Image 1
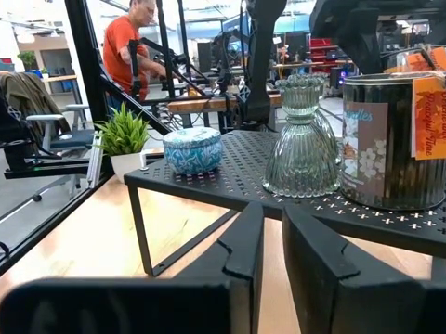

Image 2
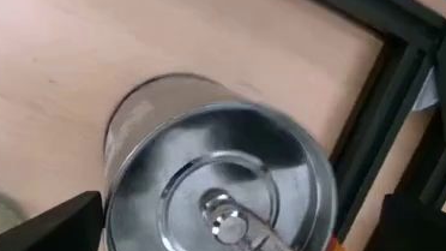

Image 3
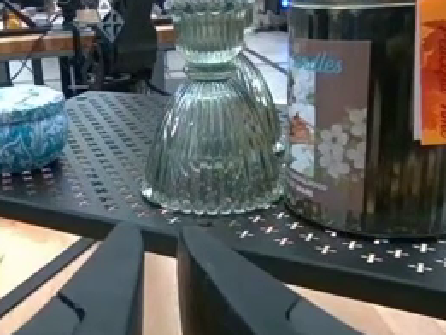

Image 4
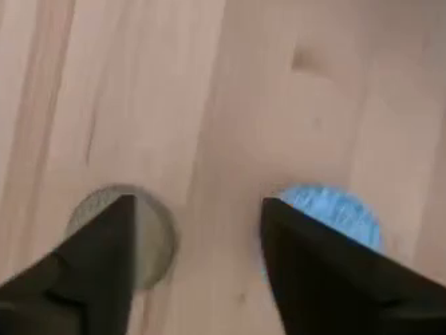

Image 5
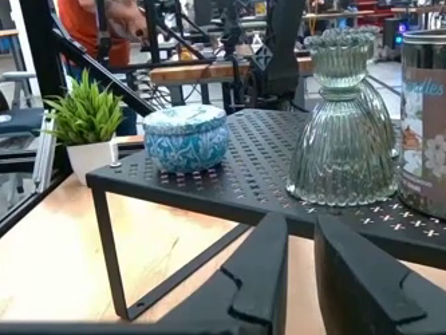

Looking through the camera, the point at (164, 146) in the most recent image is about 0.303 meters away.
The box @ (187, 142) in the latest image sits 0.301 meters from the camera.
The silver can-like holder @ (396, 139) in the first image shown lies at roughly 0.186 meters from the camera.
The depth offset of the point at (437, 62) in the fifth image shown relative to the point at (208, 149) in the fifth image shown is -0.121 meters.
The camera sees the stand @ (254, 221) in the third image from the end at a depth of 0.242 meters.
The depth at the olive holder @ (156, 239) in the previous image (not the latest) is 0.270 meters.
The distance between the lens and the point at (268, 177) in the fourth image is 0.273 meters.
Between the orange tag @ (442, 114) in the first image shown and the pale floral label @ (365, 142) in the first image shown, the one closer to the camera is the orange tag.
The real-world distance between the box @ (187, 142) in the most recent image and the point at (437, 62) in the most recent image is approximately 0.168 meters.
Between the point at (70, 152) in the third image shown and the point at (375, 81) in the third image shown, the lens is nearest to the point at (375, 81) in the third image shown.
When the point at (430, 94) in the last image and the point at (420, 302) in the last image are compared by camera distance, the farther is the point at (430, 94) in the last image.
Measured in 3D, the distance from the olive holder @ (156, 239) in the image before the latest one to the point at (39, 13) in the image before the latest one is 0.160 meters.
